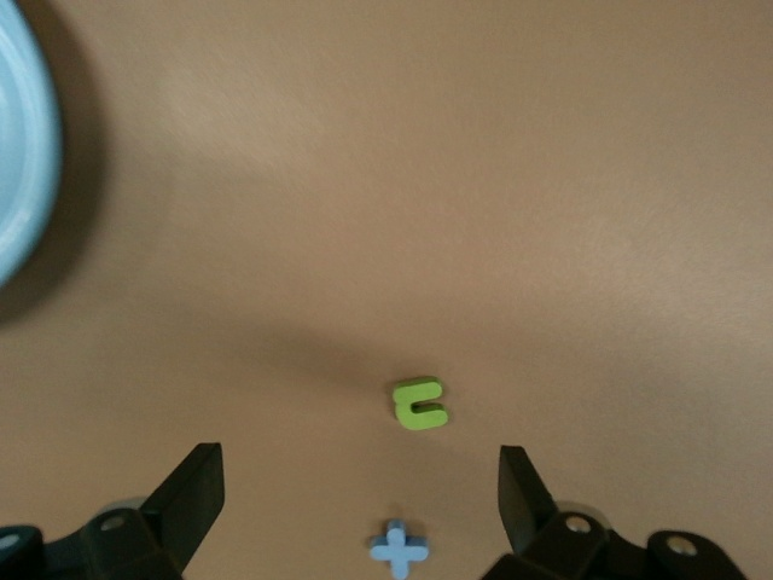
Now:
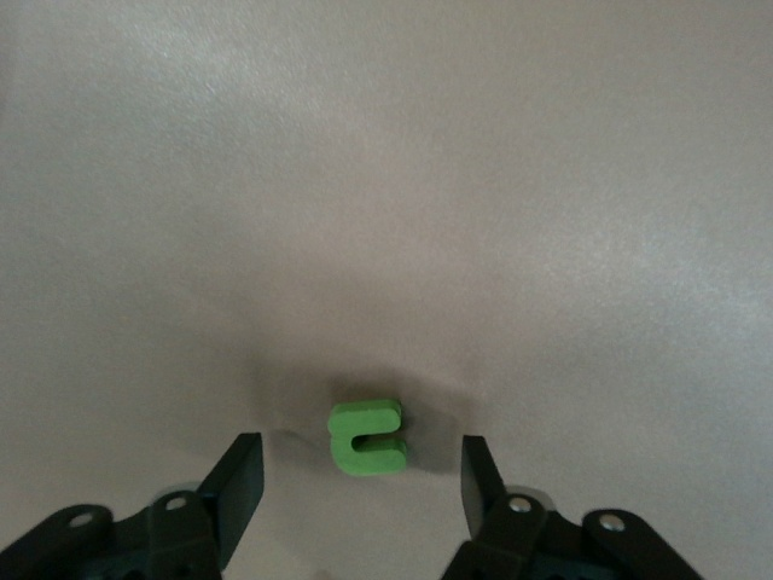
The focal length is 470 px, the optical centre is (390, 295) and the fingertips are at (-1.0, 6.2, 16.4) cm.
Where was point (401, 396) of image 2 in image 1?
[440, 374]
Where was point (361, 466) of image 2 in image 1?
[416, 423]
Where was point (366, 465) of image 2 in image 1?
[419, 422]
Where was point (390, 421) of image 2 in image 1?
[435, 390]
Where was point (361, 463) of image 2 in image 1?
[416, 420]
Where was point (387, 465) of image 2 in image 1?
[433, 421]
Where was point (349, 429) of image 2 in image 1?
[407, 398]
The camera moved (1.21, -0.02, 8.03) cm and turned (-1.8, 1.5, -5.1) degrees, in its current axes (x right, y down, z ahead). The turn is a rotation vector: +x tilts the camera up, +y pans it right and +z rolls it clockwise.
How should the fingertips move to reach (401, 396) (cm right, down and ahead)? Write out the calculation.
In image 1: (440, 374)
Lens distortion: small
With the camera's turn undone = (440, 374) rotated by (1.8, -1.5, 5.1) degrees = (421, 362)
Shift in y = 362 - 396 = -34 px
Pixels from centre = 362 - 295 = 67 px
Depth = (focal length * move down - pixels from centre * move ahead) / shift = (470 * (-0.02) - 67 * 8.03) / (-34) = (-9.4 - 538.01) / (-34) = -547.41 / (-34) = 16.1 cm
Right of the camera = (x - centre x) * depth / focal length = (401 - 390) * 16.1 / 470 = 0.4 cm
Down from the camera = (y - centre y) * depth / focal length = (396 - 295) * 16.1 / 470 = 3.5 cm
From the fingertips = (right, down, depth) - fingertips = (0.4, 3.5, 16.1) - (-1.0, 6.2, 16.4) = (1.4, -2.7, -0.3) cm
Between the fingers? no
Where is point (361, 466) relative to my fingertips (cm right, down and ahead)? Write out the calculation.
In image 1: (416, 423)
Lens distortion: small
With the camera's turn undone = (416, 423) rotated by (1.8, -1.5, 5.1) degrees = (393, 408)
Shift in y = 408 - 466 = -58 px
Pixels from centre = 408 - 295 = 113 px
Depth = (focal length * move down - pixels from centre * move ahead) / shift = (470 * (-0.02) - 113 * 8.03) / (-58) = (-9.4 - 907.39) / (-58) = -916.79 / (-58) = 15.8 cm
Right of the camera = (x - centre x) * depth / focal length = (361 - 390) * 15.8 / 470 = -1.0 cm
Down from the camera = (y - centre y) * depth / focal length = (466 - 295) * 15.8 / 470 = 5.7 cm
From the fingertips = (right, down, depth) - fingertips = (-1.0, 5.7, 15.8) - (-1.0, 6.2, 16.4) = (0.0, -0.5, -0.6) cm
Between the fingers? yes
